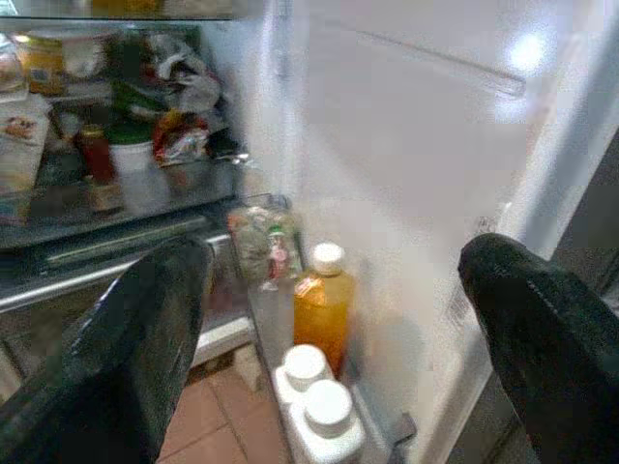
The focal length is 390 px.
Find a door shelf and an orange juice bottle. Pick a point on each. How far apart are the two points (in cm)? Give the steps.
Door shelf: pixel (372, 411), depth ≈ 40.9 cm
Orange juice bottle: pixel (321, 304), depth ≈ 38.2 cm
Gap across the image ≈ 12.9 cm
Depth gap = 40.9 - 38.2 = 2.7 cm
Distance = √(gap across the image² + depth gap²) = √(12.9² + 2.7²) = 13.2 cm
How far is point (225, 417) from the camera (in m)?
0.87
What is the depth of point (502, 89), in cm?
22.0
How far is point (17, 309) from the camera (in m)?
0.62
